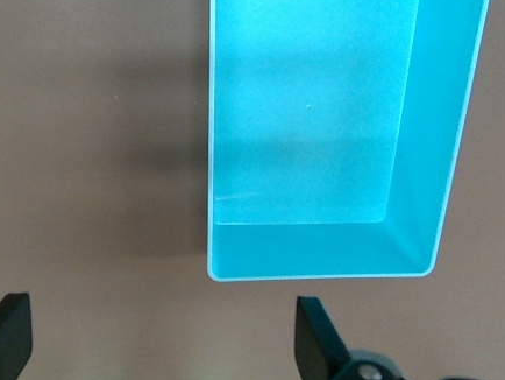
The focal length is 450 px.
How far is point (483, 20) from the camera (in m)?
0.390
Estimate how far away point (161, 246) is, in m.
0.568
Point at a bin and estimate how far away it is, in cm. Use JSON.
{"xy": [450, 97], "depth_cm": 43.0}
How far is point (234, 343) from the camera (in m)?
0.623
